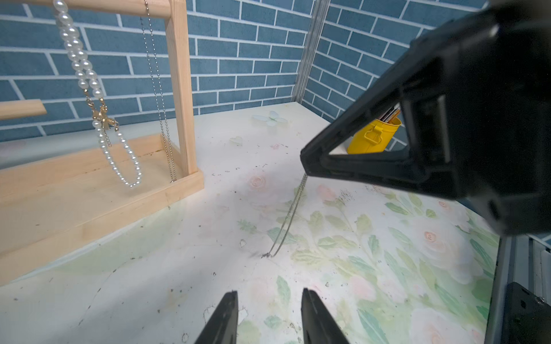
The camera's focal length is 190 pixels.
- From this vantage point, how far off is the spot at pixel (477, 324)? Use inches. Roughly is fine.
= 11
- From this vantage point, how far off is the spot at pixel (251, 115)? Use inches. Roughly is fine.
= 24
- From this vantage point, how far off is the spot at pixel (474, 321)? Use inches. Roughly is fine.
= 11
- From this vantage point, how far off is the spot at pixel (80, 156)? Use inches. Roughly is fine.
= 12
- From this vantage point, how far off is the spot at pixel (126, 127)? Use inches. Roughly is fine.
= 17
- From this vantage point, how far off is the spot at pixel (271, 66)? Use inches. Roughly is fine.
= 26
